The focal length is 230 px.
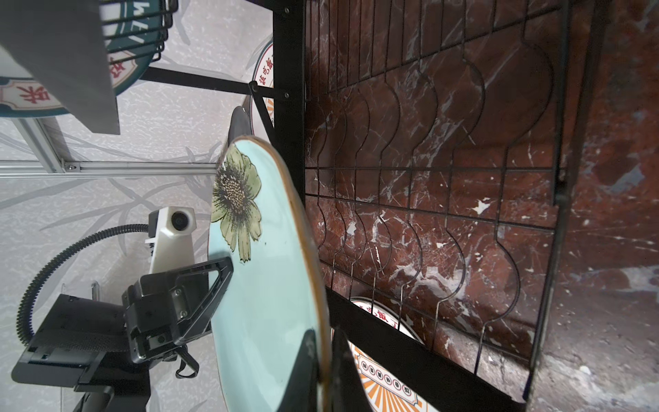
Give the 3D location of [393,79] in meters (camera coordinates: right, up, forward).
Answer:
(0.078, 0.129, 0.250)

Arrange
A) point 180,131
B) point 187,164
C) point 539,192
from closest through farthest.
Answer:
point 539,192
point 180,131
point 187,164

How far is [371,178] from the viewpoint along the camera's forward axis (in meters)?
0.28

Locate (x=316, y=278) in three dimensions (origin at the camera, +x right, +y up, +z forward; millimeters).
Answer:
(-1, -23, 81)

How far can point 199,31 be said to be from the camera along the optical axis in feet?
1.42

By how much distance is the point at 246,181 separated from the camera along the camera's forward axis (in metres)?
0.16

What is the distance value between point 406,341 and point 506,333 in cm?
8.4

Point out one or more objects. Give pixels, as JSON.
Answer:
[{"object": "plate", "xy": [263, 285]}]

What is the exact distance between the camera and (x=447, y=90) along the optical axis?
0.21 m

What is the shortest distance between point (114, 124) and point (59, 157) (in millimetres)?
692

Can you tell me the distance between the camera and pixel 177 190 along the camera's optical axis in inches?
31.07

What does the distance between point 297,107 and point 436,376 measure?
0.32m

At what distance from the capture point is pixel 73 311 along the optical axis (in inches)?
8.93

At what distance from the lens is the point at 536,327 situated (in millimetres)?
177

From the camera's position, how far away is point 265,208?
0.469 feet

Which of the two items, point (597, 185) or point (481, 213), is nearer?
point (597, 185)

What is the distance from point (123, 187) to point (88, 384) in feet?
2.11

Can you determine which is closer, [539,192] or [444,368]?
[539,192]
